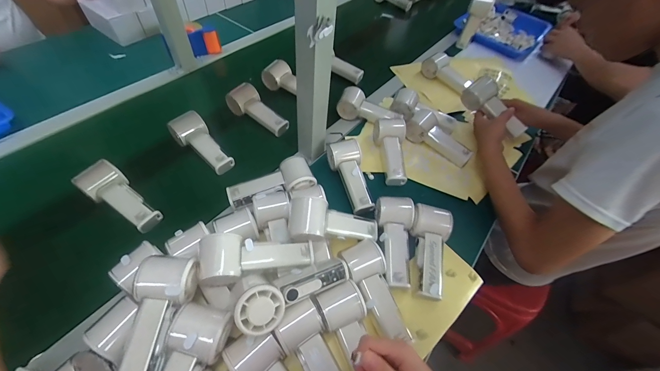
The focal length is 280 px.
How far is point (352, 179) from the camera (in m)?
0.505
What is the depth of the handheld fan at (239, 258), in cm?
38.9
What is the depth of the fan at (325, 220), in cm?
43.9
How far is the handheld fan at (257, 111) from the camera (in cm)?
62.5
